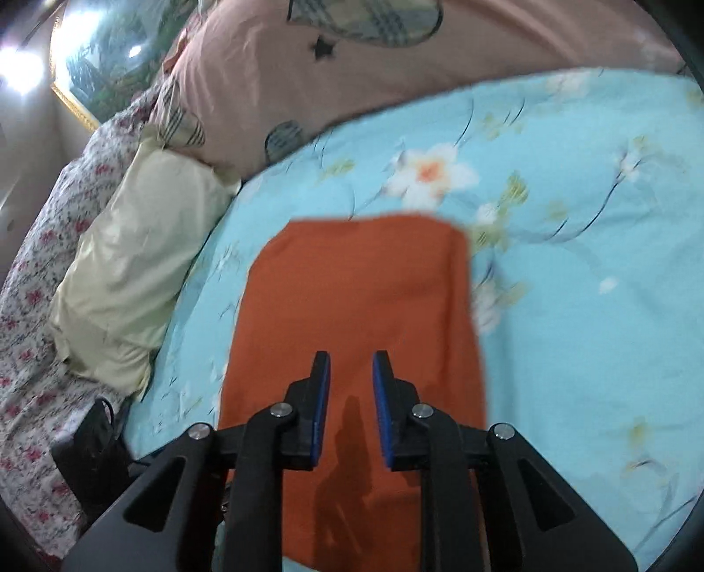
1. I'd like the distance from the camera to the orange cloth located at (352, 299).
around 7.9 inches
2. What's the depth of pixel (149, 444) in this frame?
around 12.6 inches
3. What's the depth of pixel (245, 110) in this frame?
around 15.2 inches
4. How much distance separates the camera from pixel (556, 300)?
around 5.6 inches
